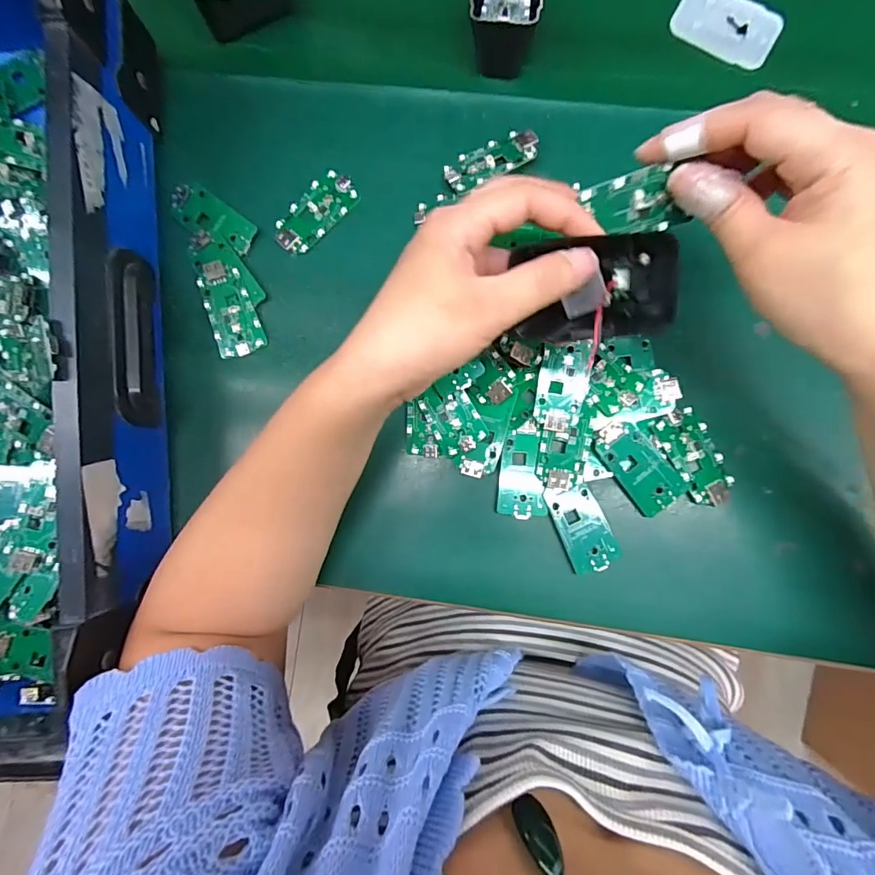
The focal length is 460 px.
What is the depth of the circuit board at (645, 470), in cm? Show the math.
Edges: (608, 425), (669, 507)
True span ≈ 6.5 cm
Span in the image = √((669 - 608)² + (507 - 425)²) = 102 px
Depth = focal length × true span / span in the image = 460 × 6.5 / 102 = 29.3 cm
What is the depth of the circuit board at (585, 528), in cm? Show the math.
Edges: (565, 489), (600, 572)
True span ≈ 5.7 cm
Span in the image = √((600 - 565)² + (572 - 489)²) = 90 px
Depth = focal length × true span / span in the image = 460 × 5.7 / 90 = 29.1 cm
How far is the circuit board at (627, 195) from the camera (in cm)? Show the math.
Edges: (578, 201), (673, 168)
True span ≈ 4.7 cm
Span in the image = √((673 - 578)² + (201 - 168)²) = 101 px
Depth = focal length × true span / span in the image = 460 × 4.7 / 101 = 21.4 cm
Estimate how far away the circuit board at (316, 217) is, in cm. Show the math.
Edges: (280, 247), (349, 178)
True span ≈ 6.7 cm
Span in the image = √((349 - 280)² + (247 - 178)²) = 98 px
Depth = focal length × true span / span in the image = 460 × 6.7 / 98 = 31.4 cm
